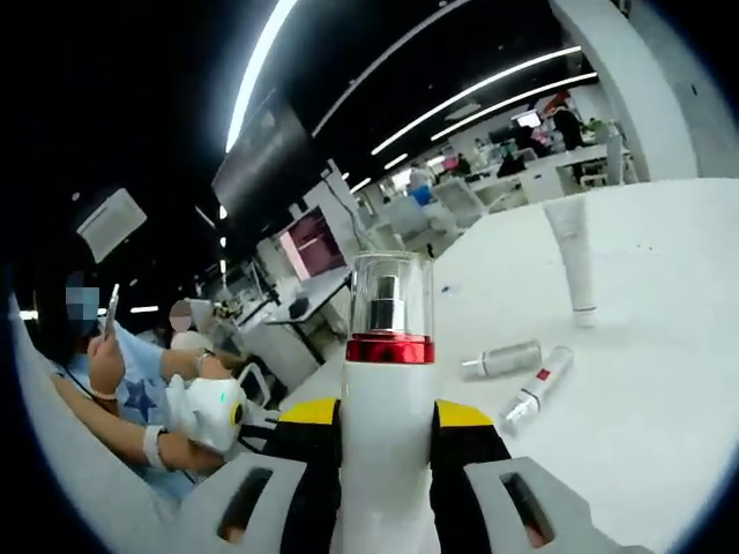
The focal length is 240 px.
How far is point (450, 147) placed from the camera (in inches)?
173.73

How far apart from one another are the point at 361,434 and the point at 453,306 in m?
0.487

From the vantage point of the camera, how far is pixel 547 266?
45.6cm

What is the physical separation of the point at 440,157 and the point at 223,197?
4.836 metres

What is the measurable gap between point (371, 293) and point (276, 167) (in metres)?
0.735

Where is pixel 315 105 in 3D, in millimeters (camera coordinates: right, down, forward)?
(-924, -2465, 2491)

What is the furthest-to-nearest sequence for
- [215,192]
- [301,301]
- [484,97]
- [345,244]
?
[484,97] → [215,192] → [345,244] → [301,301]

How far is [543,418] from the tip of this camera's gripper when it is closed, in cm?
20.5

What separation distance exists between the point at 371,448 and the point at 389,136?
17.769 feet

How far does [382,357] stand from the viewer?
0.284 ft

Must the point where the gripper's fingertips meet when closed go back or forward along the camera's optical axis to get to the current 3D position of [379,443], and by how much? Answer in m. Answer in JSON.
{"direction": "back", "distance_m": 0.050}

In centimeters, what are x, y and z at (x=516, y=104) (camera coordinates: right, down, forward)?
(260.7, -366.2, 324.9)

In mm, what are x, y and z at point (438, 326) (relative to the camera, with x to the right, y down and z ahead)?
(112, 77, 498)

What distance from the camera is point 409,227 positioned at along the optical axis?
2.736 meters

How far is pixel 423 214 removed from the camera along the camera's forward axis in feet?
9.113

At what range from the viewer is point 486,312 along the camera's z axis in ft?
1.471

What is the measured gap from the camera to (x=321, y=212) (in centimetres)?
71.7

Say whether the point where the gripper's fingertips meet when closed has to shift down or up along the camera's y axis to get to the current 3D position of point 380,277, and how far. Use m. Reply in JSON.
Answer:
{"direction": "up", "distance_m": 0.060}

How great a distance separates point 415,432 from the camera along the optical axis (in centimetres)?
8.1

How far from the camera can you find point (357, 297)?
0.323ft

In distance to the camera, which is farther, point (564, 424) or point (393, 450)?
point (564, 424)

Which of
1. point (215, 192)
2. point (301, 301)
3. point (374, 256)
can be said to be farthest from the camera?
point (215, 192)

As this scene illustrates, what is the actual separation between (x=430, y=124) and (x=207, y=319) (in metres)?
5.197

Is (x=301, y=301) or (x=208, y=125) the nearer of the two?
(x=301, y=301)

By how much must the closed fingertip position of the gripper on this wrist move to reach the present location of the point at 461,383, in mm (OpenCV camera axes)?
(101, 83, 200)

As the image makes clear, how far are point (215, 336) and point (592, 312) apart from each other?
248.7 cm

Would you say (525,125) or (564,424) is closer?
(564,424)
